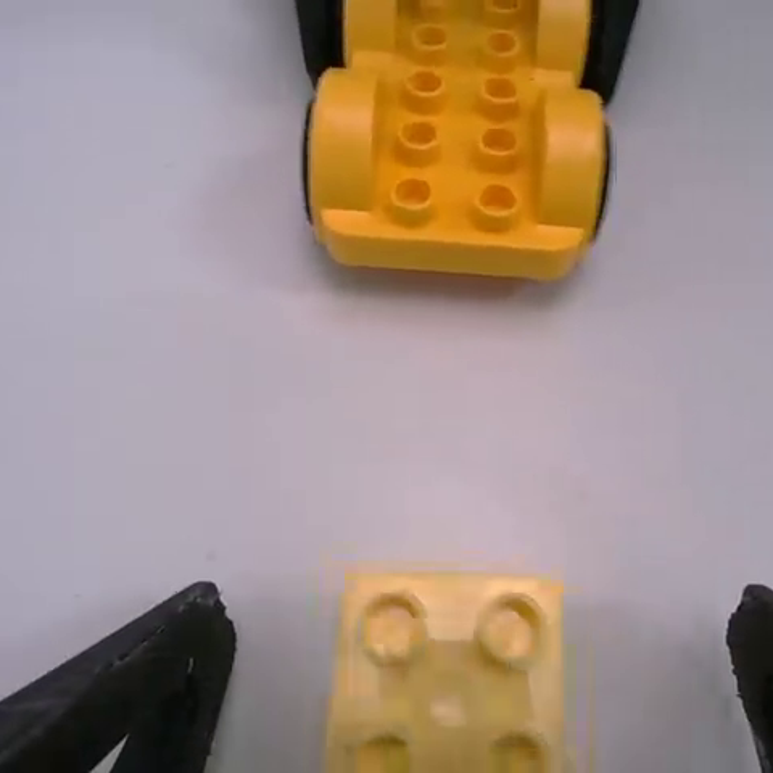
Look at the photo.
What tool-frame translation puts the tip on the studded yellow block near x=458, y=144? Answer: Left by 0.004 m, up by 0.062 m, forward by 0.064 m
